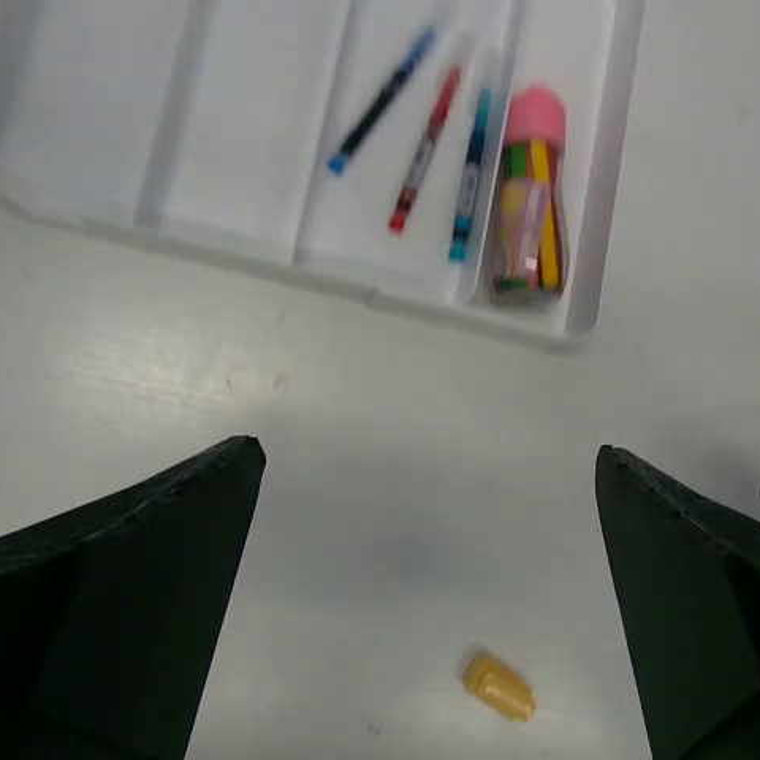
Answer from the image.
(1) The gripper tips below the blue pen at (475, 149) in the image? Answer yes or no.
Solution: Yes.
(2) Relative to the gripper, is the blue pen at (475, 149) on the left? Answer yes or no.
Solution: No.
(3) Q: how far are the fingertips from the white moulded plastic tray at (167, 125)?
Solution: Approximately 305 mm.
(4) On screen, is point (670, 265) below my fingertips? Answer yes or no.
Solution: No.
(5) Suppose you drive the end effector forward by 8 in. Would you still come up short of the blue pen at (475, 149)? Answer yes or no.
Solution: Yes.
